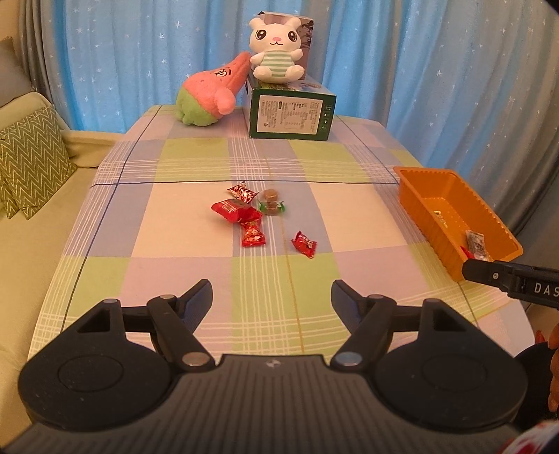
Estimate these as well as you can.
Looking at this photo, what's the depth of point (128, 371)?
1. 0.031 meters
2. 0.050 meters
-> 2. 0.050 meters
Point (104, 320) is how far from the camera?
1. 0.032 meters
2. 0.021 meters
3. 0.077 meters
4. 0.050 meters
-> 3. 0.077 meters
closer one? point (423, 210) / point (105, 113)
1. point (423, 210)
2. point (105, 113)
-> 1. point (423, 210)
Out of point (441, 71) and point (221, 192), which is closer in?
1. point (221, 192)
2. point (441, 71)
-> 1. point (221, 192)
